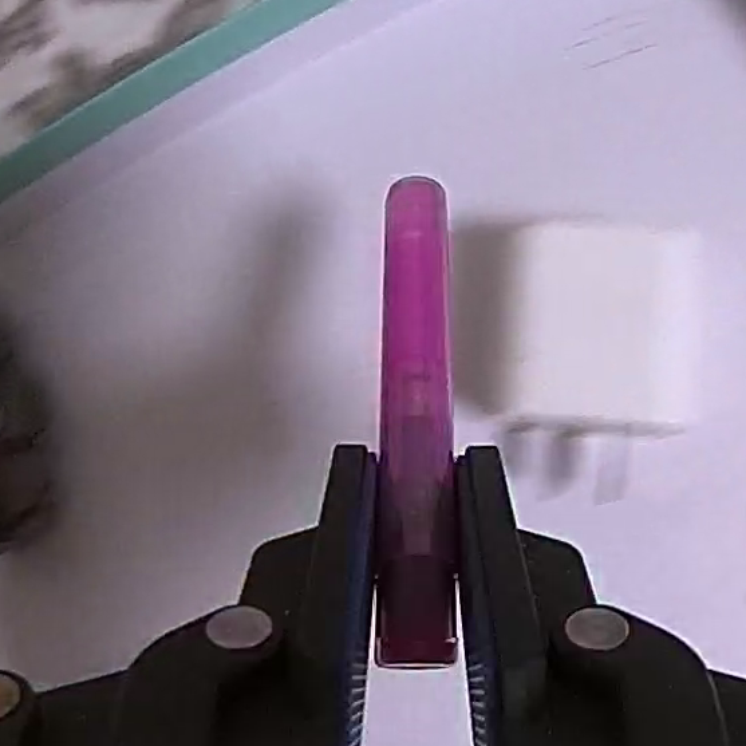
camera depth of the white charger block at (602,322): 17 centimetres
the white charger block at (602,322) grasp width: 4 centimetres
